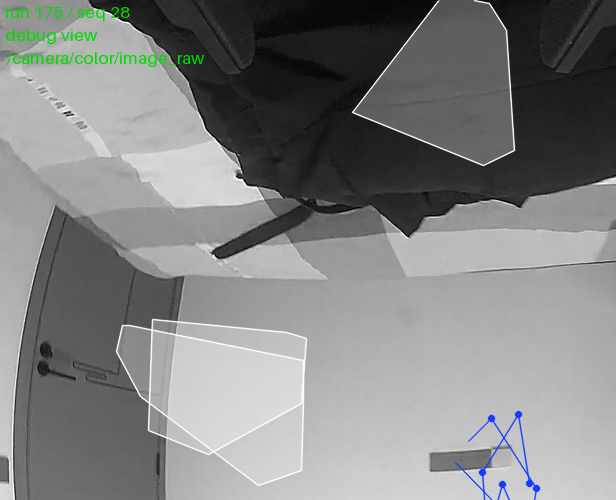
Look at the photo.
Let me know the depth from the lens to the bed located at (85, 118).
475 millimeters
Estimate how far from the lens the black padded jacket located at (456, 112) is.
238 millimeters
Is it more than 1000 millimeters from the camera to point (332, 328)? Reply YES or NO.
YES
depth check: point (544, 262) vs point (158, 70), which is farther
point (544, 262)
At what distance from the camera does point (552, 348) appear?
1533 millimeters
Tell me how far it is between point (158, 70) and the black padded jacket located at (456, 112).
321 millimeters
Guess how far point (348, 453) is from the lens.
1633 millimeters
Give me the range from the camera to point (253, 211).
735 millimeters
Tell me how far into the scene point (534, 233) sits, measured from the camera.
726 millimeters
